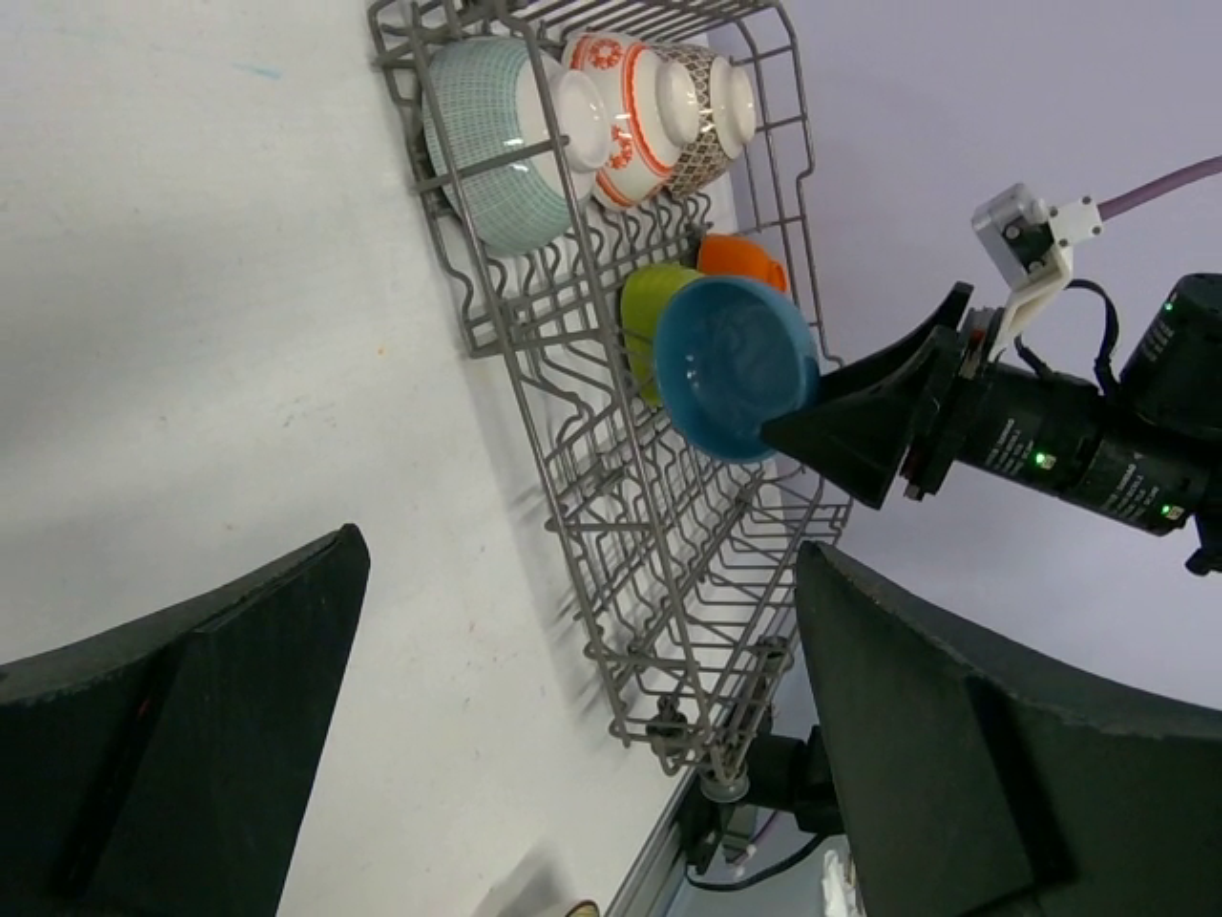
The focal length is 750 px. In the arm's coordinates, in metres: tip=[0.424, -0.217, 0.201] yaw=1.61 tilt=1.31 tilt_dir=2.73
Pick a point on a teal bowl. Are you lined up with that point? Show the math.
Teal bowl: pixel (485, 85)
Spot straight below the gripper: (113, 561)
Offset right in the image ≈ 0.112 m
Offset up in the image ≈ 0.228 m
Image right, in the arm's axes = (cos(yaw), sin(yaw)) = (cos(1.61), sin(1.61)) = (-0.039, 0.999)
Image up, in the arm's axes = (-sin(yaw), cos(yaw)) = (-0.999, -0.039)
Move = offset right * image right + offset up * image up = 0.112 * (-0.039, 0.999) + 0.228 * (-0.999, -0.039) = (-0.232, 0.103) m
Target = tip + move = (0.424, -0.217) + (-0.232, 0.103) = (0.192, -0.114) m
Distance to move = sqrt((-0.232)^2 + 0.103^2) = 0.254 m
Lined up (within 0.02 m)? 0.254 >= 0.02, so no
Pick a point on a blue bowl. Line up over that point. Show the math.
Blue bowl: pixel (736, 363)
Spot straight below the gripper: (113, 561)
Offset right in the image ≈ 0.291 m
Offset up in the image ≈ 0.132 m
Image right, in the arm's axes = (cos(yaw), sin(yaw)) = (cos(1.61), sin(1.61)) = (-0.039, 0.999)
Image up, in the arm's axes = (-sin(yaw), cos(yaw)) = (-0.999, -0.039)
Move = offset right * image right + offset up * image up = 0.291 * (-0.039, 0.999) + 0.132 * (-0.999, -0.039) = (-0.143, 0.286) m
Target = tip + move = (0.424, -0.217) + (-0.143, 0.286) = (0.281, 0.069) m
Distance to move = sqrt((-0.143)^2 + 0.286^2) = 0.320 m
Lined up before moving (within 0.02 m)? 0.320 >= 0.02, so no
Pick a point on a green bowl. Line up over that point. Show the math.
Green bowl: pixel (652, 287)
Spot straight below the gripper: (113, 561)
Offset right in the image ≈ 0.314 m
Offset up in the image ≈ 0.205 m
Image right, in the arm's axes = (cos(yaw), sin(yaw)) = (cos(1.61), sin(1.61)) = (-0.039, 0.999)
Image up, in the arm's axes = (-sin(yaw), cos(yaw)) = (-0.999, -0.039)
Move = offset right * image right + offset up * image up = 0.314 * (-0.039, 0.999) + 0.205 * (-0.999, -0.039) = (-0.217, 0.306) m
Target = tip + move = (0.424, -0.217) + (-0.217, 0.306) = (0.207, 0.089) m
Distance to move = sqrt((-0.217)^2 + 0.306^2) = 0.375 m
Lined up before moving (within 0.02 m)? 0.375 >= 0.02, so no
